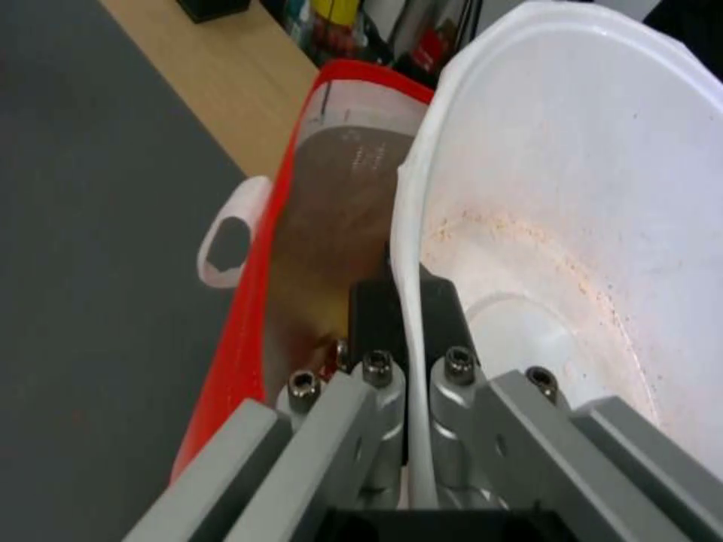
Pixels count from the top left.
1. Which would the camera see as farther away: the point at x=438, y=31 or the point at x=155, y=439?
the point at x=438, y=31
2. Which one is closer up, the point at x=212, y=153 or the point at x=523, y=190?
the point at x=523, y=190
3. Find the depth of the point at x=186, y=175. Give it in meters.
0.447 m
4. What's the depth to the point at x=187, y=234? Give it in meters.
0.418 m
